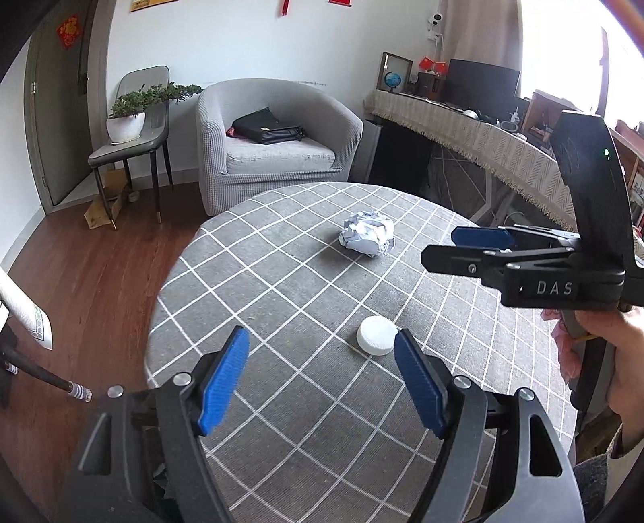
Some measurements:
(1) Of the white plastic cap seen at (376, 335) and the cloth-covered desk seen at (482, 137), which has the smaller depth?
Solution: The white plastic cap.
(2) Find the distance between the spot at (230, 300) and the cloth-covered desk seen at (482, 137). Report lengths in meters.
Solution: 1.036m.
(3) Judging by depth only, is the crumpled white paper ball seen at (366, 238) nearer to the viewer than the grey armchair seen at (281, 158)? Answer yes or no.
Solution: Yes.
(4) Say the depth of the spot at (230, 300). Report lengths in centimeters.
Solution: 18.7cm.
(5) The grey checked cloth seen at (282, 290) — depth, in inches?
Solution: 8.0in.
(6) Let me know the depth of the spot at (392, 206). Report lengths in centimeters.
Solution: 35.2cm.
